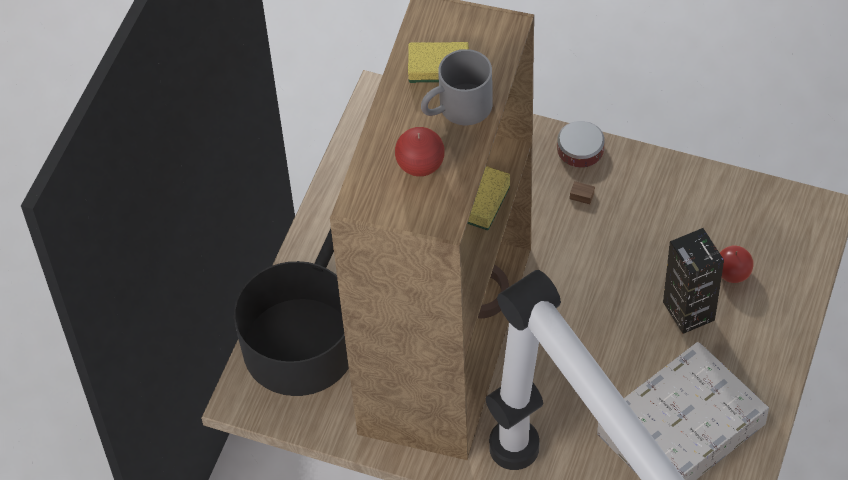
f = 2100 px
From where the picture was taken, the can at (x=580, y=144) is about 3.8 m away.
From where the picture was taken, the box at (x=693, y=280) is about 3.4 m away.
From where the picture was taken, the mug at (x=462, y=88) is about 3.1 m away.
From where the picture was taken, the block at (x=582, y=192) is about 3.7 m away.
